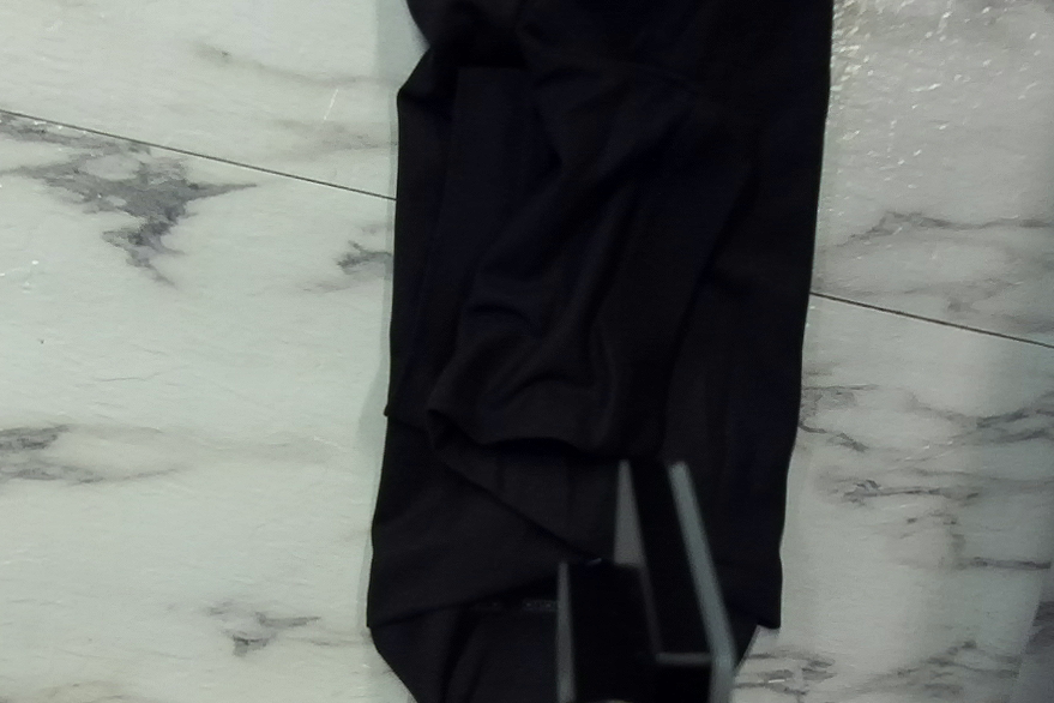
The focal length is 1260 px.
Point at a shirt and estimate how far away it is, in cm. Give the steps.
Location: (633, 245)
Edges: (393, 284), (809, 284)
Size in pixels = 809 - 393 = 416 px
Real size ≈ 18.5 cm
Depth = focal length · real size / size in pixels = 1260 · 18.5 / 416 = 56.0 cm
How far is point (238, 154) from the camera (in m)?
0.517
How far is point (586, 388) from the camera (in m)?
0.528
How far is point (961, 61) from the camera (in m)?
0.565
